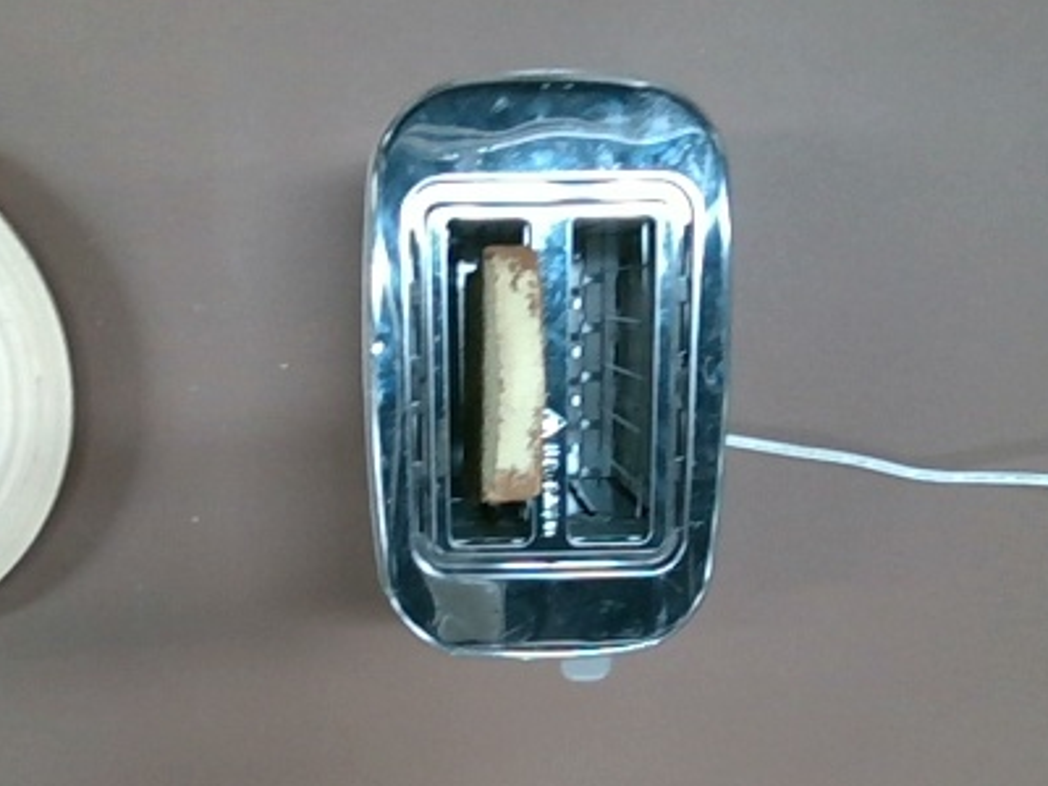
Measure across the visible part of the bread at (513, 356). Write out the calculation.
Physical size ≈ 10.0 cm
Opposite edges: (513, 247), (513, 501)
Size in the image = 501 - 247 = 254 px
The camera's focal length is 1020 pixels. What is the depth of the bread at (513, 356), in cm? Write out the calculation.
Distance from the camera = focal length · physical size / size in the image = 1020 · 10.0 / 254 = 40.2 cm
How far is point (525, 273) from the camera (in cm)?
39.2
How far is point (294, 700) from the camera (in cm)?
65.2
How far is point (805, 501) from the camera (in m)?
0.63
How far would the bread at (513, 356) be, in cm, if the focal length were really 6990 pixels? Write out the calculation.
Distance from the camera = focal length · physical size / size in the image = 6990 · 10.0 / 254 = 275.2 cm
